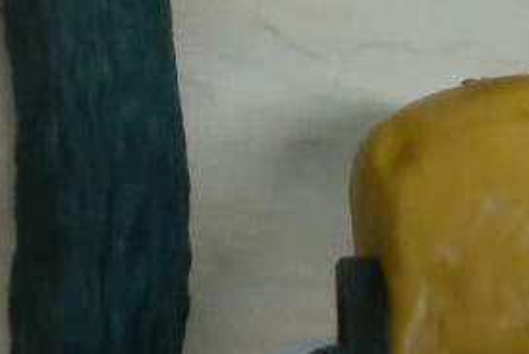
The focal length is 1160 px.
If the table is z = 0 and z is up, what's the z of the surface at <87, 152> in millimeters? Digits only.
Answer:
34
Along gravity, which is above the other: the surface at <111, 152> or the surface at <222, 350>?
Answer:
surface at <111, 152>
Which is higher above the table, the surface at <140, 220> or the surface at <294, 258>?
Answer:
surface at <140, 220>
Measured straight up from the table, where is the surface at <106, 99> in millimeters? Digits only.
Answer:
34
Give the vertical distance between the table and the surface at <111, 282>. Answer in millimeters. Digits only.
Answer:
35
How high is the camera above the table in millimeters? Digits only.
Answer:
260
